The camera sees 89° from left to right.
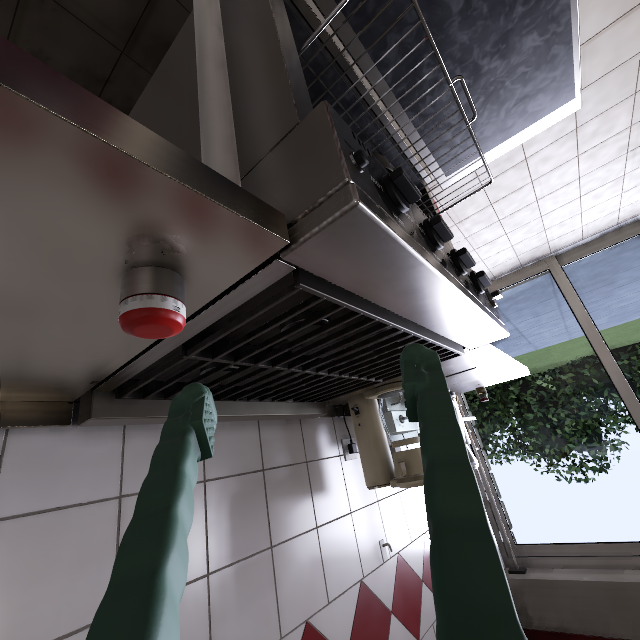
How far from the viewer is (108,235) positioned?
0.284 metres

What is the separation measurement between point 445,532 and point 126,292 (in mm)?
338

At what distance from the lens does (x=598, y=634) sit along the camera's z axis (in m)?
1.760

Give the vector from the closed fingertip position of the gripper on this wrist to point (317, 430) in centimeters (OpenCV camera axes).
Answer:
(-0.3, 39.2, 107.5)

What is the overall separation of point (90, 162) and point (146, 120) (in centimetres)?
74.2

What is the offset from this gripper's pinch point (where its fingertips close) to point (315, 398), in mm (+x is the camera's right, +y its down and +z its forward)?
(-8, 225, 895)

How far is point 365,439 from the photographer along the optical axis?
1169 millimetres

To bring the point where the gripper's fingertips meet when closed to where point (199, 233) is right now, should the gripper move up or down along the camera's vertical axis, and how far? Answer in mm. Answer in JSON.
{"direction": "up", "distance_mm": 115}

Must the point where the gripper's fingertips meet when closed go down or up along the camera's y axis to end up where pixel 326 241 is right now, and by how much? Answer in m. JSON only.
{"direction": "up", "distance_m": 0.118}

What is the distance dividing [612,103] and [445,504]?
192.8 cm

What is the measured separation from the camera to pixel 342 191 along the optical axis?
12.51 inches

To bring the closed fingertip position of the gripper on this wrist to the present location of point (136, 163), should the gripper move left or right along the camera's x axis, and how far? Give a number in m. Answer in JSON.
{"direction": "left", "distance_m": 0.123}

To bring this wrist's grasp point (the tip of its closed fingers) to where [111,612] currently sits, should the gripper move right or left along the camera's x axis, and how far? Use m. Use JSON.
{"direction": "left", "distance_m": 0.032}

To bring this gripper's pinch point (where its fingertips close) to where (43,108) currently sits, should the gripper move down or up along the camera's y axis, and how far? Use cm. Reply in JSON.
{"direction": "up", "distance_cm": 15.7}

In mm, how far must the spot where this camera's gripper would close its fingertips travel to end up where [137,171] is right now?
199

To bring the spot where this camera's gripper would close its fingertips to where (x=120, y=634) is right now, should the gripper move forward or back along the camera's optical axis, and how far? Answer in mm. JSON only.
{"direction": "back", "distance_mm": 114}

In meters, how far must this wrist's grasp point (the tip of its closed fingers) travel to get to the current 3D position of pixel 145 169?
0.196

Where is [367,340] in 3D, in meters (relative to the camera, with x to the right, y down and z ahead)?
(0.095, 0.041, 0.647)

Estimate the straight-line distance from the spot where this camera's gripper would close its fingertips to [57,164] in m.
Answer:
0.225

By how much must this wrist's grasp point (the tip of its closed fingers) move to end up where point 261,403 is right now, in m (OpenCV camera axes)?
(-0.169, 0.216, 0.798)
